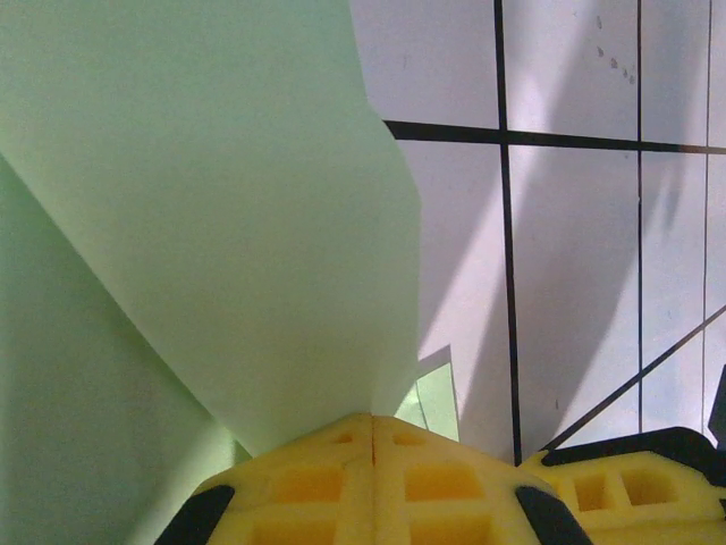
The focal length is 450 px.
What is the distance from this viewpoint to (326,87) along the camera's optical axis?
79 millimetres

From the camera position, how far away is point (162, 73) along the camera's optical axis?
62mm

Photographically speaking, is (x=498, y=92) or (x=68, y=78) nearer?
(x=68, y=78)

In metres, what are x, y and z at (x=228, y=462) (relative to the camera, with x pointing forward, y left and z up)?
(0.077, 0.023, -0.032)

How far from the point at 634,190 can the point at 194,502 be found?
0.640 feet

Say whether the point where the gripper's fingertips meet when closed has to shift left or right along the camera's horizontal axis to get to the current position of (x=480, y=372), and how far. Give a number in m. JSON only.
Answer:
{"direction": "right", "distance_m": 0.031}

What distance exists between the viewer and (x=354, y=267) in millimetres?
86

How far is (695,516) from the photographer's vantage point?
0.289ft

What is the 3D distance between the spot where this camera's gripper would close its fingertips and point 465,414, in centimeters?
3.7

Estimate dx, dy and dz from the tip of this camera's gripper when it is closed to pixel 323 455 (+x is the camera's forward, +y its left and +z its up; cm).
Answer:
(-2.1, 0.7, 0.5)

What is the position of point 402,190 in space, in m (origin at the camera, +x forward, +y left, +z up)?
(0.094, -0.009, 0.018)

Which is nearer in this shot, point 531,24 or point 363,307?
point 363,307

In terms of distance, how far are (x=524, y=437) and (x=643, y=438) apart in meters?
0.036

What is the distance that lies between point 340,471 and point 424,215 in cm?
6.0

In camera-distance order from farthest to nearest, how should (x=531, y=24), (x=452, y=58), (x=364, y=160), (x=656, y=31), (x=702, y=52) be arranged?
(x=702, y=52)
(x=656, y=31)
(x=531, y=24)
(x=452, y=58)
(x=364, y=160)

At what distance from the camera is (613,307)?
176 mm

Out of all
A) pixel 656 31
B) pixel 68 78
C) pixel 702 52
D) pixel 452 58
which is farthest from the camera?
pixel 702 52

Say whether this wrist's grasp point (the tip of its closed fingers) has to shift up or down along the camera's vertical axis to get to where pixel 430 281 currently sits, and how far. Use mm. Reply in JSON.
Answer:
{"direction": "up", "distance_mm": 33}

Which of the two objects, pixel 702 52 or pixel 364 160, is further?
pixel 702 52

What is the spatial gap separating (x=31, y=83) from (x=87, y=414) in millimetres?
44

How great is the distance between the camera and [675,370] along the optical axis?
23.2cm

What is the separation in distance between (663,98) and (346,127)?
0.622 feet

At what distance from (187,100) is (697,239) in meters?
0.277

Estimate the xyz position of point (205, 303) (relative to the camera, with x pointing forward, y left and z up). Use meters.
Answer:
(0.069, 0.024, -0.004)

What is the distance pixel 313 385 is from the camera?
3.26 inches

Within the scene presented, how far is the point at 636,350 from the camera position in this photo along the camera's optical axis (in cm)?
19.5

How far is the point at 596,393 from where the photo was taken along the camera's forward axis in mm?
171
